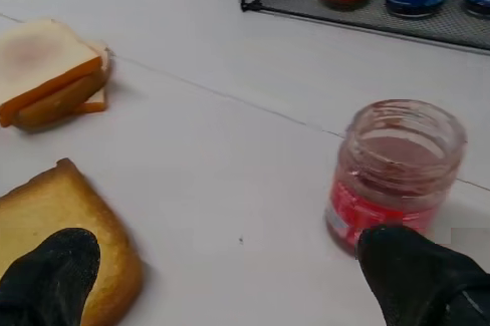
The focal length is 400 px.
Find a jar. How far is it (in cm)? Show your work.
Pixel: (391, 173)
Endpoints: (337, 159), (445, 196)
Size in pixels = √((445 − 337)² + (196 − 159)²) = 114 px
Physical size ≈ 5.8 cm
Distance from the camera = focal length × physical size ÷ size in pixels = 400 × 5.8 ÷ 114 = 20.4 cm
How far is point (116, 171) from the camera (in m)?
0.316
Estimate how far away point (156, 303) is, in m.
0.235
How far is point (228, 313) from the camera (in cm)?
22.7
